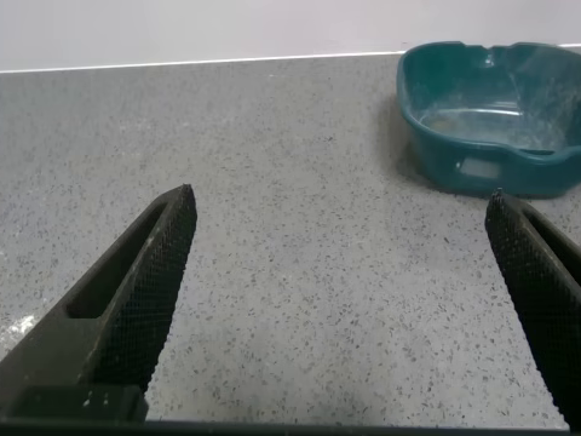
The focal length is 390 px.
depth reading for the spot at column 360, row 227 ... 35 cm
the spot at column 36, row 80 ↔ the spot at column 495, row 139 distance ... 65 cm
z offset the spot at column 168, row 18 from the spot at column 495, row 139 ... 13 cm
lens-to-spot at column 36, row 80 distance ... 60 cm
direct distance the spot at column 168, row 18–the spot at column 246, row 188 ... 31 cm
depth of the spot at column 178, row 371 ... 27 cm
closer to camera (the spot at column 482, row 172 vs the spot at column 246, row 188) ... the spot at column 482, row 172
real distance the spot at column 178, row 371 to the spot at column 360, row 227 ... 19 cm
